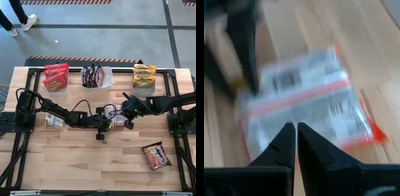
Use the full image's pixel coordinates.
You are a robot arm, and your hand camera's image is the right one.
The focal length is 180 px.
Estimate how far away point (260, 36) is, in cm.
24.6
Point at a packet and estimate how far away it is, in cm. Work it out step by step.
Position in the image: (309, 104)
Edges: (241, 123), (355, 92)
Apparent size = sqrt((355 - 241)^2 + (123 - 92)^2) = 118 px
True size ≈ 12.3 cm
Distance from the camera = focal length * true size / apparent size = 180 * 12.3 / 118 = 18.8 cm
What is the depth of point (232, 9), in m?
0.151
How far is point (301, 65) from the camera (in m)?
0.197
